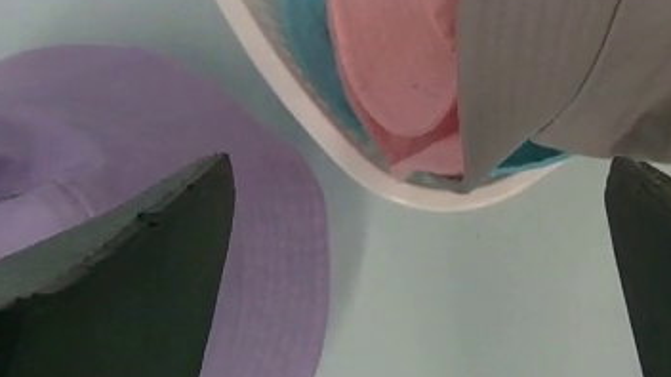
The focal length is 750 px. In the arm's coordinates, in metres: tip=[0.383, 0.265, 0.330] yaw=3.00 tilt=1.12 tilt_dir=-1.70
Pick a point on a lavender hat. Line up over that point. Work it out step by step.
Lavender hat: pixel (44, 138)
Going straight down, the gripper lands at: (438, 228)
Error right in the picture: about -0.133 m
Error up in the picture: about 0.023 m
Picture right, in the arm's axes = (cos(yaw), sin(yaw)) = (cos(3.00), sin(3.00)) = (-0.990, 0.141)
Picture up, in the arm's axes = (-sin(yaw), cos(yaw)) = (-0.141, -0.990)
Move = error right * picture right + error up * picture up = -0.133 * (-0.990, 0.141) + 0.023 * (-0.141, -0.990) = (0.128, -0.042) m
New position = tip + move = (0.383, 0.265) + (0.128, -0.042) = (0.511, 0.223) m
Distance to move = sqrt(0.128^2 + (-0.042)^2) = 0.135 m
Lined up already (within 0.02 m)? 0.135 >= 0.02, so no
